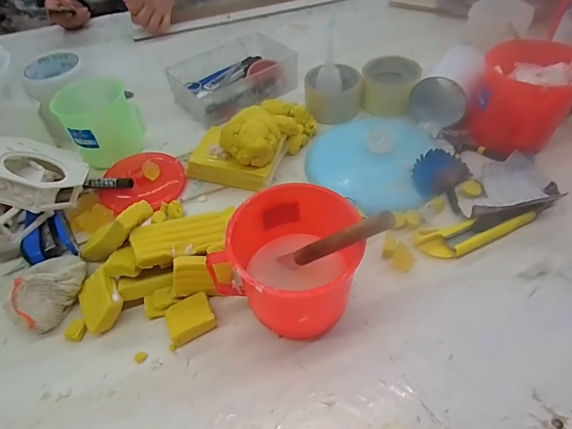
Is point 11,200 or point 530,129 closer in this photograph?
point 11,200

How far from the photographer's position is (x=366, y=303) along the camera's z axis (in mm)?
392

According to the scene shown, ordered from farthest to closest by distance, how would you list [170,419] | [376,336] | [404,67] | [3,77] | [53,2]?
[53,2]
[404,67]
[3,77]
[376,336]
[170,419]

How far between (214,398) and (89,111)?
40.2cm

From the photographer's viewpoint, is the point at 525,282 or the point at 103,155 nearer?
the point at 525,282

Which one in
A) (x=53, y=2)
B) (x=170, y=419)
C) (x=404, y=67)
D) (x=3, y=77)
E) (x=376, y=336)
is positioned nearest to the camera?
(x=170, y=419)

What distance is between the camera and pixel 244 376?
35.0 centimetres

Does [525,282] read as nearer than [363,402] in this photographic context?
No

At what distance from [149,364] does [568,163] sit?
0.555m

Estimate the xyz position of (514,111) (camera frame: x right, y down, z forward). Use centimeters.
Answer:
(28.2, -12.8, 46.9)

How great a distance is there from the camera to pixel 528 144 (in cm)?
47.9

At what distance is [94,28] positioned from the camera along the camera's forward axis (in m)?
0.913

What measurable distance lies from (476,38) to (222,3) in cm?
59.1

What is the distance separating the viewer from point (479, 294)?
1.278 ft

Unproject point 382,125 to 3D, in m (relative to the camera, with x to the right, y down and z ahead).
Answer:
(0.141, -0.130, 0.550)

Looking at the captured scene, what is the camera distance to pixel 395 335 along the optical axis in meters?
0.370

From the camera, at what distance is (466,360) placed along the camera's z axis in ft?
1.152

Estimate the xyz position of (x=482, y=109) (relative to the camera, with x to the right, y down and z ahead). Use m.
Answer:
(0.263, -0.141, 0.506)

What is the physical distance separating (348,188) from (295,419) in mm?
282

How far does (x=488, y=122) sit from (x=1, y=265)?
2.113 ft

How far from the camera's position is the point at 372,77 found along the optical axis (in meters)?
0.593

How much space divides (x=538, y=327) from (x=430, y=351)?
0.111 m

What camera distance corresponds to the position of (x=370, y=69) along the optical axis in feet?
1.953
